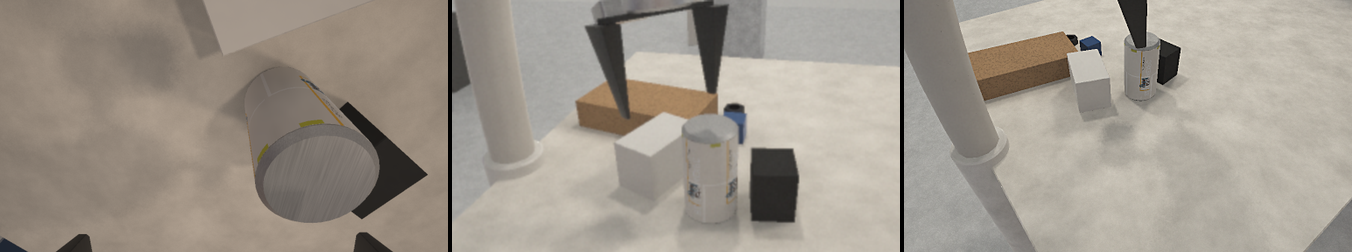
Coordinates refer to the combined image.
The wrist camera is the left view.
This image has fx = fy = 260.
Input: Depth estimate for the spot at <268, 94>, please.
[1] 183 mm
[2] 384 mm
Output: 1
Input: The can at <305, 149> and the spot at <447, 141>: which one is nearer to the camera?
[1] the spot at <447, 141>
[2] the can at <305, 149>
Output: 2
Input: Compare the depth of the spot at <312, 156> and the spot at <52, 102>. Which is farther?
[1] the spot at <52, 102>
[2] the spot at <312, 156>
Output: 1
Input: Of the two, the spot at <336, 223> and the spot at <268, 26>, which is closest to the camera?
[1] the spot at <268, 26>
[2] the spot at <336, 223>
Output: 1
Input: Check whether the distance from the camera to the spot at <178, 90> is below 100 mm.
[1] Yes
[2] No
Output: 2
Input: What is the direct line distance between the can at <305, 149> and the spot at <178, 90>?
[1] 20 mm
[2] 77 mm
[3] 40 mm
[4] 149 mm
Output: 4
